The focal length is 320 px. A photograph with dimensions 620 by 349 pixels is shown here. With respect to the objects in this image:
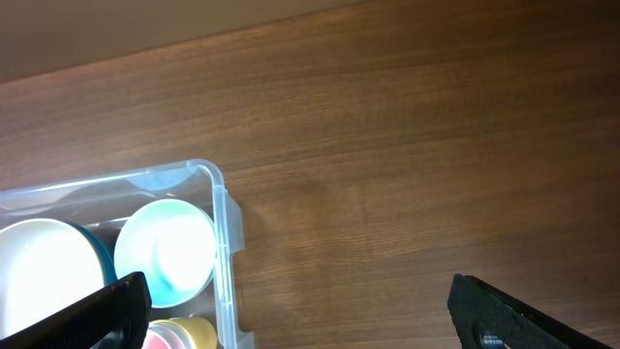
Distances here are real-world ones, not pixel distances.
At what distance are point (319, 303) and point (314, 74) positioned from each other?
12.76 inches

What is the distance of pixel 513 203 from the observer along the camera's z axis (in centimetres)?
40.7

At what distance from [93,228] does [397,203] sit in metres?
0.42

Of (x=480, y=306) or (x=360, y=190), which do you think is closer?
(x=480, y=306)

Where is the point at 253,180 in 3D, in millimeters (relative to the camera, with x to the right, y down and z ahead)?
(-75, 10, 440)

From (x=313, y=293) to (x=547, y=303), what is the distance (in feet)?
0.93

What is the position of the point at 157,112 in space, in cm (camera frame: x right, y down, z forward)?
(-22.8, -9.2, 47.8)

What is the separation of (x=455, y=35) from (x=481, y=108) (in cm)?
12.4

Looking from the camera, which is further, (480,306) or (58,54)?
(58,54)

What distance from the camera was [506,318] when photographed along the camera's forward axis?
2.80 inches

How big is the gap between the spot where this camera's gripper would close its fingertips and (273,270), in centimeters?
32.8

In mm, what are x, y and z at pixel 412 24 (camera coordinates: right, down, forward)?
(163, -231, 486)

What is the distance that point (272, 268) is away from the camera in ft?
1.34

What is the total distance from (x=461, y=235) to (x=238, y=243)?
0.943ft

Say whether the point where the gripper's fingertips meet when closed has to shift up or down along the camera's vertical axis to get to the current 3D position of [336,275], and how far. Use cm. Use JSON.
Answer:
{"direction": "down", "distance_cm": 9.5}

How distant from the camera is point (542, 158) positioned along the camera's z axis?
419 millimetres

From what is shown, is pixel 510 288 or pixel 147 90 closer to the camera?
pixel 510 288

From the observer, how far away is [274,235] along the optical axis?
0.42 metres

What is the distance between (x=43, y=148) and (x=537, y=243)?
71.0cm

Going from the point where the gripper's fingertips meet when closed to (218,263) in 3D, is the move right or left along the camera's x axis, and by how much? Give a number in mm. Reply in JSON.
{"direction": "left", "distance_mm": 80}

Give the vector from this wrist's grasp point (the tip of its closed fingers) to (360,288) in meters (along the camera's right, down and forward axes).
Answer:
(0.068, 0.110, 0.299)

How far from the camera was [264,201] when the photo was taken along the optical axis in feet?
1.41

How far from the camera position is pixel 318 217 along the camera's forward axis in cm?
42.0

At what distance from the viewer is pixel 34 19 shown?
40.8cm

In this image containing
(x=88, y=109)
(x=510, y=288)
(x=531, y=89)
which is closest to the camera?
(x=510, y=288)

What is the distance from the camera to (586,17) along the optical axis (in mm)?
469

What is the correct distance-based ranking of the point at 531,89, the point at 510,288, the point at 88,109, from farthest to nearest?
the point at 88,109 > the point at 531,89 > the point at 510,288
